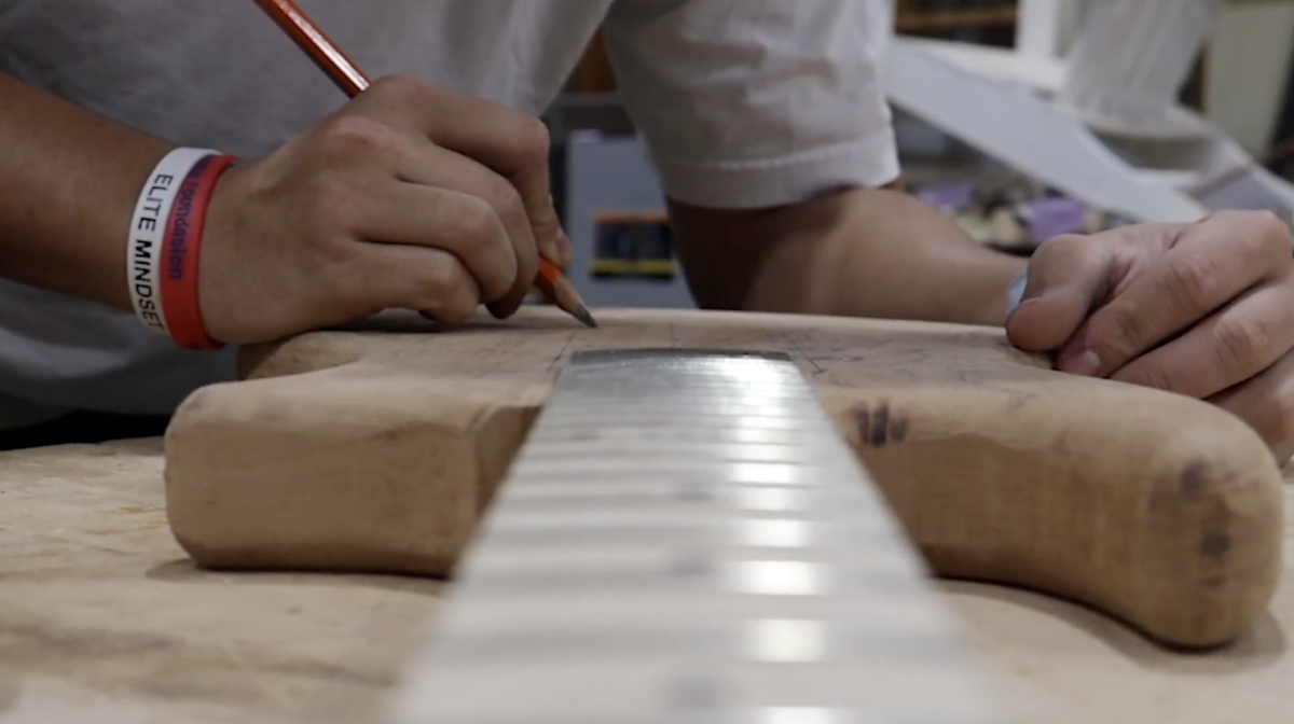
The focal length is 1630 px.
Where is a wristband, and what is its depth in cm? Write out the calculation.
Pixel: (189, 253)
Edge pixels: (179, 344), (202, 157)
Apparent span = √((202 - 179)² + (344 - 157)²) = 188 px
Actual span ≈ 6.4 cm
Distance = focal length · actual span / apparent span = 1630 · 6.4 / 188 = 55.5 cm
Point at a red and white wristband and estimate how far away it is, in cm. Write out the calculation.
Pixel: (174, 245)
Edge pixels: (166, 332), (181, 149)
Apparent span = √((181 - 166)² + (332 - 149)²) = 184 px
Actual span ≈ 6.2 cm
Distance = focal length · actual span / apparent span = 1630 · 6.2 / 184 = 54.9 cm
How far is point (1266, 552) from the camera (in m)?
0.39
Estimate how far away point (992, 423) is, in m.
0.42
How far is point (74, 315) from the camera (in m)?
0.72
